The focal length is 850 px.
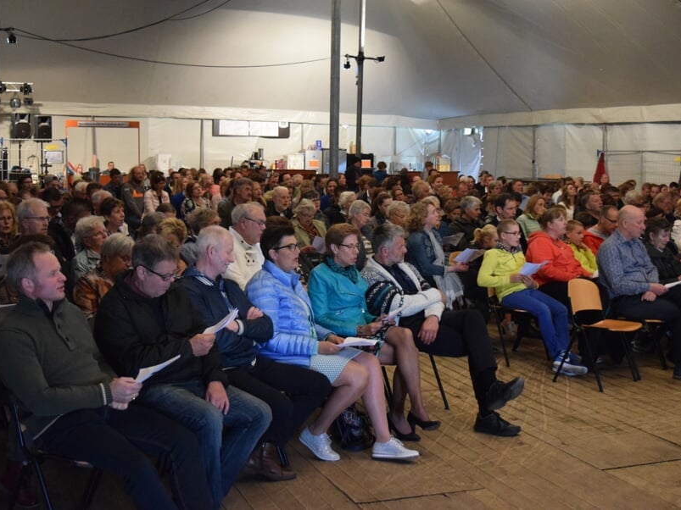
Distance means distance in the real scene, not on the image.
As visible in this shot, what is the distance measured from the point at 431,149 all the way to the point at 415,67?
3.96 m

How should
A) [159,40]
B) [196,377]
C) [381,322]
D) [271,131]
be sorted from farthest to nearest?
[271,131] → [159,40] → [381,322] → [196,377]

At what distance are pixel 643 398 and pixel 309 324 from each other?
98.7 inches

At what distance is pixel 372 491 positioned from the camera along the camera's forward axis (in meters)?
3.74

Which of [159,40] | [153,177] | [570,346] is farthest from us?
[159,40]

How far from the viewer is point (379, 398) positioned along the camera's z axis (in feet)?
13.4

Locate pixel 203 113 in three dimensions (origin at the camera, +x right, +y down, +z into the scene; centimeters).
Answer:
(-344, -357, 2153)

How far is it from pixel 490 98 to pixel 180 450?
60.6ft

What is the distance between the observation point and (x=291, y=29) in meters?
19.4

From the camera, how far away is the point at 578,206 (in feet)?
31.4

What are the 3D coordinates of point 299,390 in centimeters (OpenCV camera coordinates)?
(-19, 62, 389)

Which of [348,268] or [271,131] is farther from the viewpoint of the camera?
[271,131]

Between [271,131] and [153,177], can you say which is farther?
[271,131]

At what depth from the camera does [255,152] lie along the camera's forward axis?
22.1m

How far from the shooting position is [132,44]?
18.6 m

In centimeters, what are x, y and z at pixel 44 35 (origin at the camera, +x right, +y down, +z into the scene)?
(-611, -455, 1774)

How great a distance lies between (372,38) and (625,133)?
6.22 meters

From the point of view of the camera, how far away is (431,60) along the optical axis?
20.4 metres

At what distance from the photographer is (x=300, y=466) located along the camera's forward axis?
4046 mm

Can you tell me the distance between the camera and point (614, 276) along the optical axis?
590cm

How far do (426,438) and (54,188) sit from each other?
190 inches

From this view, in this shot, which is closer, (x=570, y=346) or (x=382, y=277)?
(x=382, y=277)

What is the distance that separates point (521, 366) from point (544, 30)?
1167 centimetres
